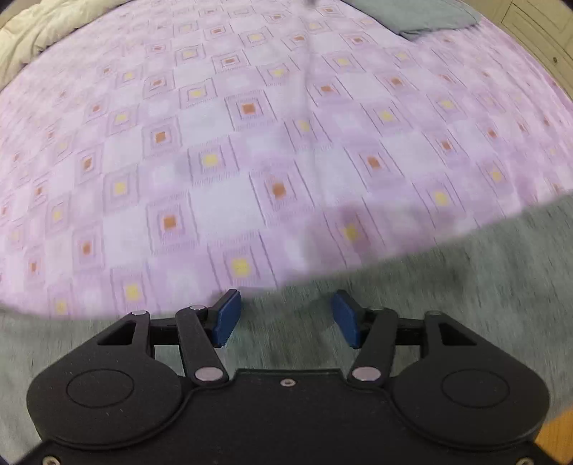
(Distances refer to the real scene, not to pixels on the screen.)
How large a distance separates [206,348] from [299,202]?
4.89 inches

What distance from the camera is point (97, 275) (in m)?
0.162

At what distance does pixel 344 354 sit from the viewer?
14.9cm

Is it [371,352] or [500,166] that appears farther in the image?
[500,166]

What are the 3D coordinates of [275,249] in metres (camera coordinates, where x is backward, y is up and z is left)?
(-0.170, -0.007, 0.010)

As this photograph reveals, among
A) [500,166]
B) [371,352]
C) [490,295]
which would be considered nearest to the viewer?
[371,352]

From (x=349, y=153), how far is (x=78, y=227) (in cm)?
22.7

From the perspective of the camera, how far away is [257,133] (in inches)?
7.80

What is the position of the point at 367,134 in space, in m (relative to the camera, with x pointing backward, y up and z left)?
(-0.199, 0.084, -0.060)

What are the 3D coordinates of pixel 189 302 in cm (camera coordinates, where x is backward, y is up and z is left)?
(-16.0, -4.0, 6.5)

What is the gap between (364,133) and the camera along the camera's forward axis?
7.86 inches

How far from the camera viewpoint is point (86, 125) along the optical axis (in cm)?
20.7

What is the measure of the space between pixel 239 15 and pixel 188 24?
0.071m

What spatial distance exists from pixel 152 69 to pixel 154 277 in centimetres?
23.5

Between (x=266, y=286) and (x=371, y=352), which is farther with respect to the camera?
(x=266, y=286)

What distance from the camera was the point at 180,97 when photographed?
0.700ft

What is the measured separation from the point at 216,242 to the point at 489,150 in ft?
0.844

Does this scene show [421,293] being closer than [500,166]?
Yes

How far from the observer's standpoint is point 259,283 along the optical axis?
16.4 centimetres

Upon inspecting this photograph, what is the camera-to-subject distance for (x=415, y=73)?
9.07 inches

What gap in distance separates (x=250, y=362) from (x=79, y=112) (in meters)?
0.317

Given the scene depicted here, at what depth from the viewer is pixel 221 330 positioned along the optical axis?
0.341ft

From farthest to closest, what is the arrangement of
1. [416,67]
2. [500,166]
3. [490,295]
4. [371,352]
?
[416,67] > [500,166] > [490,295] > [371,352]
